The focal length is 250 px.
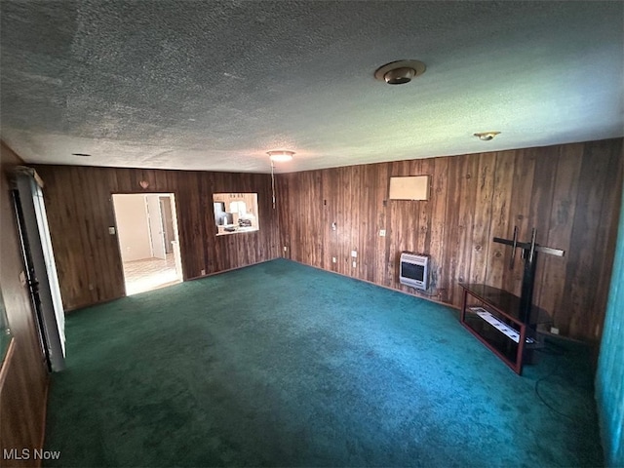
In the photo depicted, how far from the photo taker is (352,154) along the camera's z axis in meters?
3.73

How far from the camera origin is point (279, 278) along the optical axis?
5.82 metres

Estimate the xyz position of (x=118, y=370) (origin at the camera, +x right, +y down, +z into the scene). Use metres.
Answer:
(-2.17, 1.53, 2.82)

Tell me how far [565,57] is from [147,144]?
10.6 feet

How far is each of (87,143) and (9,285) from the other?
1.43m

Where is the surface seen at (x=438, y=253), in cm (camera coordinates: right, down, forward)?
(217, 33, 431)

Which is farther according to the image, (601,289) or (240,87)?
(601,289)

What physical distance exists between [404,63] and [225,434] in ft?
9.15

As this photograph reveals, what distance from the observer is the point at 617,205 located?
9.11 ft

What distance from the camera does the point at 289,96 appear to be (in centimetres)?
141

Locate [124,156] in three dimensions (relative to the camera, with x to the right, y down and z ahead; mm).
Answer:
(-2515, -1039, 3363)

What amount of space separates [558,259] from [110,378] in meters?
5.46

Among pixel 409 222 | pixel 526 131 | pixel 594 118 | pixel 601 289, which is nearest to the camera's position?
pixel 594 118

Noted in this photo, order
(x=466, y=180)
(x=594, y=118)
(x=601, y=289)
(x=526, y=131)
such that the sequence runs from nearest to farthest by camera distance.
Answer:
(x=594, y=118) < (x=526, y=131) < (x=601, y=289) < (x=466, y=180)

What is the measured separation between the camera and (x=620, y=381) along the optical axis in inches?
68.8

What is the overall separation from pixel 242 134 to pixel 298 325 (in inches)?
107

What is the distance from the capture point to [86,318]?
13.3 ft

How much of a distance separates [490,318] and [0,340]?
14.9 feet

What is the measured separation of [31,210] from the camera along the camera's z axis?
2.54 m

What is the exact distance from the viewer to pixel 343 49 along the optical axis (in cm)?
95

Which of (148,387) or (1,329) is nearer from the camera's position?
(1,329)

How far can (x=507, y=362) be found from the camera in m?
2.78

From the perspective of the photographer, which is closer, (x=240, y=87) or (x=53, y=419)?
(x=240, y=87)
